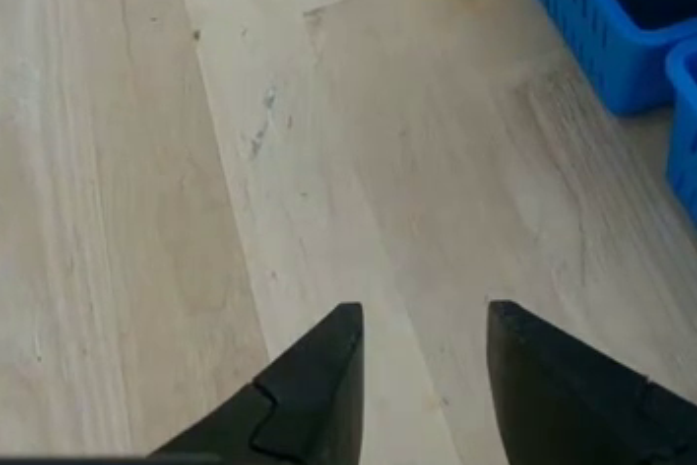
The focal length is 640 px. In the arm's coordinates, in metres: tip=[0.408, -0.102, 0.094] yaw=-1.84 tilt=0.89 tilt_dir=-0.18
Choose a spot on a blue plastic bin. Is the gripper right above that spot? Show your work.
Blue plastic bin: pixel (619, 50)
Spot straight below the gripper: (434, 437)
Offset right in the picture ~ 0.060 m
Offset up in the picture ~ 0.097 m
Picture right, in the arm's axes = (cos(yaw), sin(yaw)) = (cos(-1.84), sin(-1.84)) = (-0.266, -0.964)
Picture up, in the arm's axes = (-sin(yaw), cos(yaw)) = (0.964, -0.266)
Move = offset right * picture right + offset up * picture up = 0.060 * (-0.266, -0.964) + 0.097 * (0.964, -0.266) = (0.078, -0.084) m
Target = tip + move = (0.408, -0.102) + (0.078, -0.084) = (0.486, -0.186) m
Length of the move = sqrt(0.078**2 + (-0.084)**2) = 0.115 m
Lined up (within 0.02 m)? 0.115 >= 0.02, so no
